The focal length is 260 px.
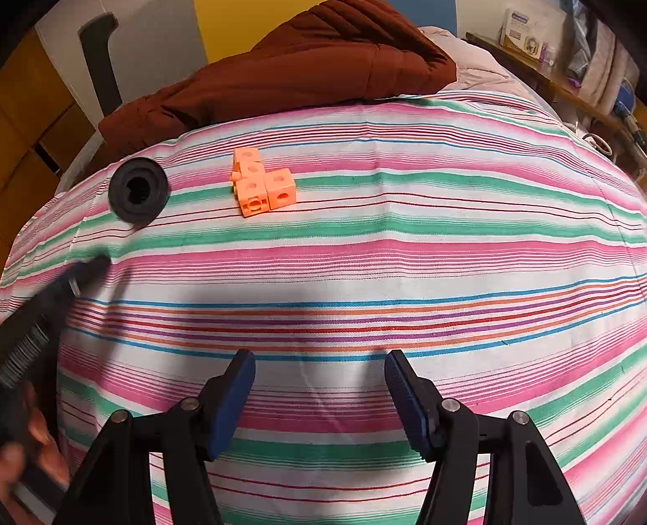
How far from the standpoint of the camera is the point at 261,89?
22.2 centimetres

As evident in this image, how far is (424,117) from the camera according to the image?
0.737ft

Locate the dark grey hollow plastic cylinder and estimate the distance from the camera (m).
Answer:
[139,191], 0.178 m

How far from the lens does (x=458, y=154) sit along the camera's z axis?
19.6 centimetres

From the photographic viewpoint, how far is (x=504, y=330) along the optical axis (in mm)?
124

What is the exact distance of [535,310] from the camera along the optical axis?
127 millimetres

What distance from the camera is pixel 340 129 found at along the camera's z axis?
220 mm

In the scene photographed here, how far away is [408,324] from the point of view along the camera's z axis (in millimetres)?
133

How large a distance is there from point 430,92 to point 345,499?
34.7 cm

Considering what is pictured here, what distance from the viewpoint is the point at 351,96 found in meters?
0.23

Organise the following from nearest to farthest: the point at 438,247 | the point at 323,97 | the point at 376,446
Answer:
the point at 376,446
the point at 438,247
the point at 323,97

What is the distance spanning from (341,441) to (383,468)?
0.090 feet

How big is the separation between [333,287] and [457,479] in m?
0.12

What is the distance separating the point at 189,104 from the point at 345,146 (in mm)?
209

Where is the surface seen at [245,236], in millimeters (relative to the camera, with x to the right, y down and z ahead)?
(-53, -18, 169)

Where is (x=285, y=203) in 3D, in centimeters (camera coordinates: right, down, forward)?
(-2.7, -4.2, 17.7)

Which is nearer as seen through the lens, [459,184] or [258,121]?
[459,184]

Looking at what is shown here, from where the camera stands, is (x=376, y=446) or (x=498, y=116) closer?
(x=376, y=446)
